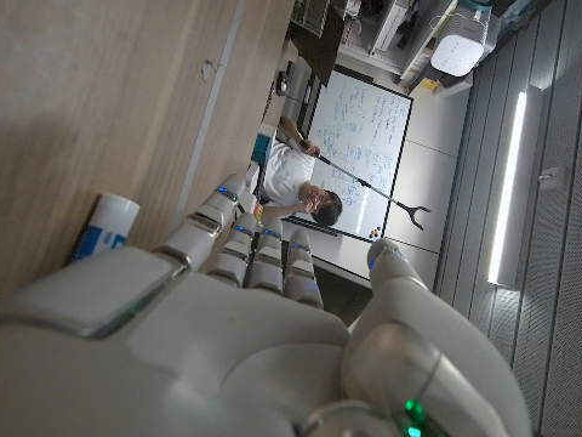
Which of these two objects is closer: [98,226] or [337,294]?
[98,226]

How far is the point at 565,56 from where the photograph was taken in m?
1.504

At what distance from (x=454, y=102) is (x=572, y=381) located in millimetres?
2164

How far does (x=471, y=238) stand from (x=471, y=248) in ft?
0.241

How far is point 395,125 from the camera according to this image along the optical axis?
83.41 inches

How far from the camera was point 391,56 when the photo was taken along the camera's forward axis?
2255 millimetres

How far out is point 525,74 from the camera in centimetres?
179.0

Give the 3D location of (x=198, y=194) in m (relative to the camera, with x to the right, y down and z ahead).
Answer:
(-0.098, -0.023, 0.301)

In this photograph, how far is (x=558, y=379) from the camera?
3.689 feet

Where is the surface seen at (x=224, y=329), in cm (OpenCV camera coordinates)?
(-1.5, 2.4, 6.4)

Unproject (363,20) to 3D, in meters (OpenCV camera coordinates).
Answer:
(0.600, -1.499, 2.186)

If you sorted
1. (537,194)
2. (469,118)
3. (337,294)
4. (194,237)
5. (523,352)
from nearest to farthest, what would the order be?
(194,237), (337,294), (523,352), (537,194), (469,118)

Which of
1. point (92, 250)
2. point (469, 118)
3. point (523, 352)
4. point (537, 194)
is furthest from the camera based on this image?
point (469, 118)

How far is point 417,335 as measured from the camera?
52mm

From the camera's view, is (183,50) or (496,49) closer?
(183,50)

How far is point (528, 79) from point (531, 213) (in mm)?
951

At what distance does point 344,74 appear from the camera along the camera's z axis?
213.8 centimetres

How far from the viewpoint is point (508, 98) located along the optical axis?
6.224 feet

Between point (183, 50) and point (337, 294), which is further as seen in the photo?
point (337, 294)

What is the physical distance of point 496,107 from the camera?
79.18 inches

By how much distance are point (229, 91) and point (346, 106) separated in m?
1.990

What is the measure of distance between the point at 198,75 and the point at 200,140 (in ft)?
0.180

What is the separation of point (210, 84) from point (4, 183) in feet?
0.616
